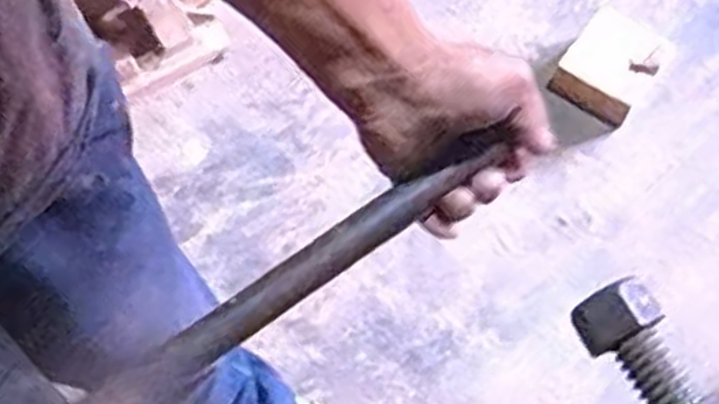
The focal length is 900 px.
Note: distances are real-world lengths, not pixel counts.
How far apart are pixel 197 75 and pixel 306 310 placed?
1.402ft

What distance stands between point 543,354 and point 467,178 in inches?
29.31

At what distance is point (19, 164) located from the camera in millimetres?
486

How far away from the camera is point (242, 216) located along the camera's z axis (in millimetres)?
1324

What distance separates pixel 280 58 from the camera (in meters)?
1.398

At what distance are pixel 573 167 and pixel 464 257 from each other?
0.718 feet

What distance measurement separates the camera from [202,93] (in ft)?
4.657

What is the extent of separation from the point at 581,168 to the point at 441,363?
1.174 feet

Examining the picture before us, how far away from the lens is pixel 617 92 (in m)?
1.335

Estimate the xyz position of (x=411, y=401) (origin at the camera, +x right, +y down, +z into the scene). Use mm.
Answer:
(69, 269, 1223)

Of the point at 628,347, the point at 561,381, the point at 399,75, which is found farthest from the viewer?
the point at 561,381

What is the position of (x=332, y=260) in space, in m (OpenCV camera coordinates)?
(-0.016, 0.034, 0.535)

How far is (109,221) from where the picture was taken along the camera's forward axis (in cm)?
59.5

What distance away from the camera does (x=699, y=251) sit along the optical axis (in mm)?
1292

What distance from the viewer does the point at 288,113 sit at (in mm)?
1390

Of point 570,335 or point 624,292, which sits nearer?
point 624,292

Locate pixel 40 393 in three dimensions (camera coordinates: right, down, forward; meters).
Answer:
(-0.177, 0.106, 0.498)

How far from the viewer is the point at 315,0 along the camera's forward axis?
0.424 m

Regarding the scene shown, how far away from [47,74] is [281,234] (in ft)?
2.720

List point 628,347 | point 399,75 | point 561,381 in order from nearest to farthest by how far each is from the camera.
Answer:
1. point 399,75
2. point 628,347
3. point 561,381

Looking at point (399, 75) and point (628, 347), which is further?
point (628, 347)

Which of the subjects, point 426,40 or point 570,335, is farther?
point 570,335

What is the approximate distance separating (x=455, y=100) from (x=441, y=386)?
0.801 metres
